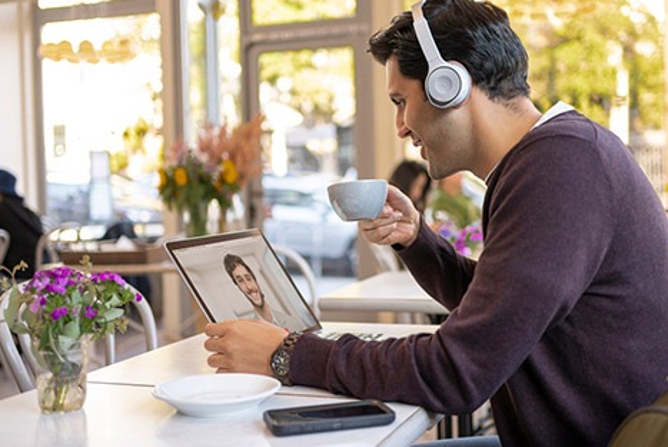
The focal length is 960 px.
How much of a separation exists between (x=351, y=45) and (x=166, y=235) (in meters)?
2.01

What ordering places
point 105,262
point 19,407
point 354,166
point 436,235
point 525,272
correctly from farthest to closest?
point 354,166 > point 105,262 > point 436,235 > point 19,407 > point 525,272

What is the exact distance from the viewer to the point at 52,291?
1.42m

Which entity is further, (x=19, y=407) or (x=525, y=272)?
(x=19, y=407)

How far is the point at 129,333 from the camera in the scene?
7.10 m

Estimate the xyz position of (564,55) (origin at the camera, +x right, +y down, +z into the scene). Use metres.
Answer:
(1.50, -1.09, 6.19)

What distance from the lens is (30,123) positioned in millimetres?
8274

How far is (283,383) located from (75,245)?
5.21 m

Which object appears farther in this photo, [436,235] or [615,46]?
[615,46]

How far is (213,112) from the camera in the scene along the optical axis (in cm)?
697

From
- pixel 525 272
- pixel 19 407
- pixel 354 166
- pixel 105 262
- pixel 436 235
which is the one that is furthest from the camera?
pixel 354 166

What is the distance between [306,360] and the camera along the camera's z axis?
58.7 inches

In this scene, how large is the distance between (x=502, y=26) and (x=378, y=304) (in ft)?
4.76

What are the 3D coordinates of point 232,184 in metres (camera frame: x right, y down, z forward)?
(-0.55, -0.21, 5.19)

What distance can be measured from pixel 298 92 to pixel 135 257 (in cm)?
179

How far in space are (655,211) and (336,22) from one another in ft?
16.8

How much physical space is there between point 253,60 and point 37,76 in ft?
8.24

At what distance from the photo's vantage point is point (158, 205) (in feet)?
24.8

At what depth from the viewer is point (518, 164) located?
4.40 feet

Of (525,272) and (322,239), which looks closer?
(525,272)

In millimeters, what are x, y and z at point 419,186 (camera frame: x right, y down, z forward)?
(467, -198, 5228)

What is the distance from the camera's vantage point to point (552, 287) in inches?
48.9

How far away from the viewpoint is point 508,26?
5.06 feet
